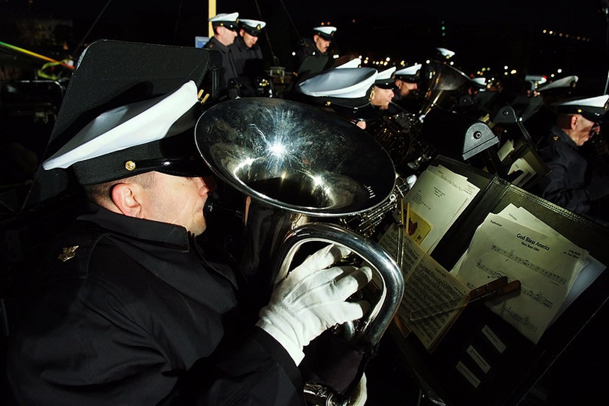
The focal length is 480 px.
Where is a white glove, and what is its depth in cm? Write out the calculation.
Location: (313, 302)
Edge pixels: (273, 336), (365, 266)
Apparent span = √((365 - 273)² + (336 - 266)²) = 116 px
Real span ≈ 18.2 cm
Distance = focal length · real span / apparent span = 480 · 18.2 / 116 = 75.3 cm
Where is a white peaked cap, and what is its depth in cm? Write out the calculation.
Location: (125, 128)
Edge pixels: (42, 165), (196, 95)
Apparent span = √((196 - 42)² + (165 - 95)²) = 169 px
Real span ≈ 24.7 cm
Distance = focal length · real span / apparent span = 480 · 24.7 / 169 = 70.2 cm
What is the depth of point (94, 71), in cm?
74.1
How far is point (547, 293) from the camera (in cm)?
66.9
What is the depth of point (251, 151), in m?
0.857
